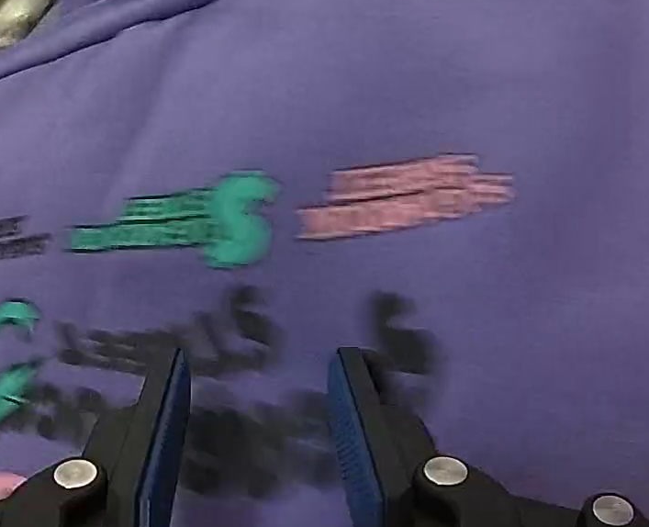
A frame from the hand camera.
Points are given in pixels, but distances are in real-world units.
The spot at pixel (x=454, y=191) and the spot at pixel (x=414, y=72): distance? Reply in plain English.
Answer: It's about 6 cm.
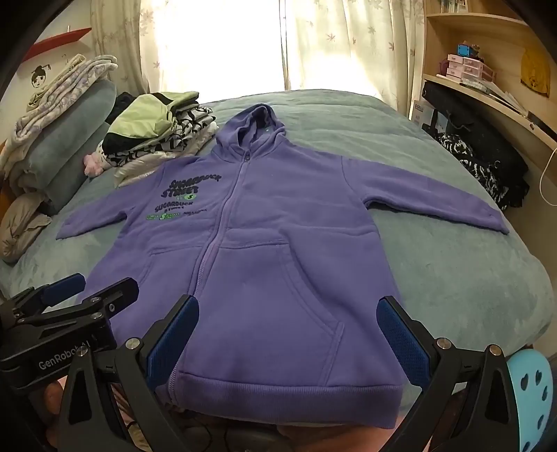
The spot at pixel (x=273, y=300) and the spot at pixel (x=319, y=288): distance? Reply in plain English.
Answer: It's about 7 cm.
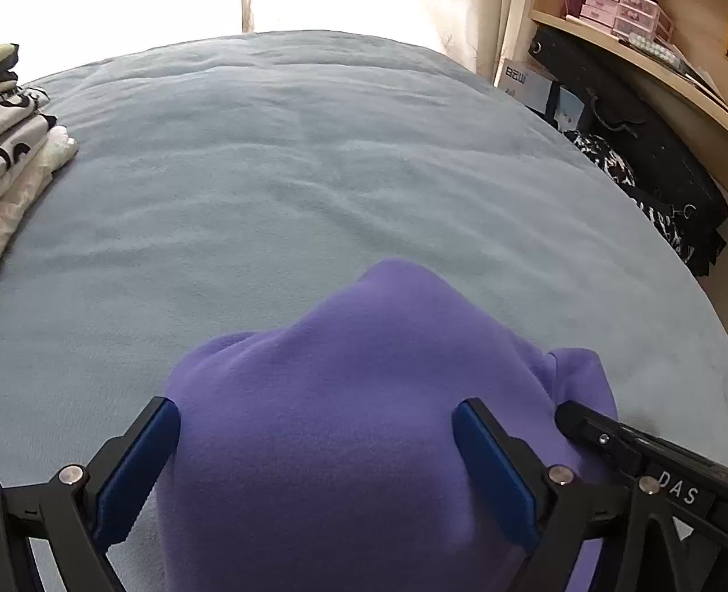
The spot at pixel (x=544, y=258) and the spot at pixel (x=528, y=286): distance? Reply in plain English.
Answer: It's about 6 cm.
